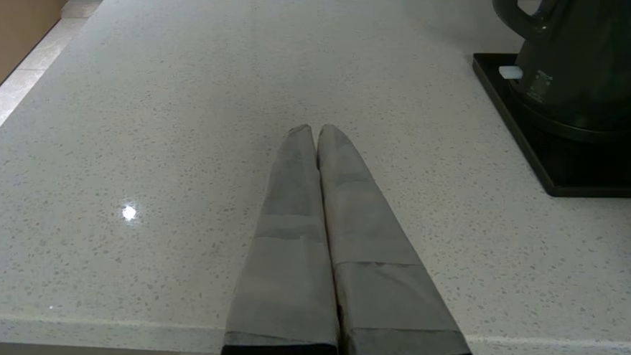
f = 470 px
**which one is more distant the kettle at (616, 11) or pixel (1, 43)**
Pixel (1, 43).

